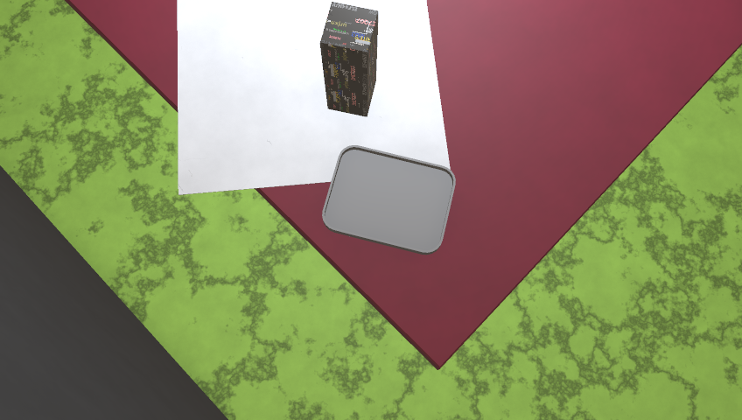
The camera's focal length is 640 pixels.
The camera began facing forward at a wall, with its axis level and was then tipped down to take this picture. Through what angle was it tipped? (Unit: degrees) 73
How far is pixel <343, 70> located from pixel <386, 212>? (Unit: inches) 7.1
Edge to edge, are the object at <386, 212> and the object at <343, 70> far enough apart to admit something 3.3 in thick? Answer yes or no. no
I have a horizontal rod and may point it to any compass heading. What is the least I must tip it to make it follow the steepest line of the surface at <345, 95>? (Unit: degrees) 90
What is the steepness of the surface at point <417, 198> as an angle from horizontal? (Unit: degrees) 0
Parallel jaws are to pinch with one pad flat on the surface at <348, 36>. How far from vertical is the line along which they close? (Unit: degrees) 0
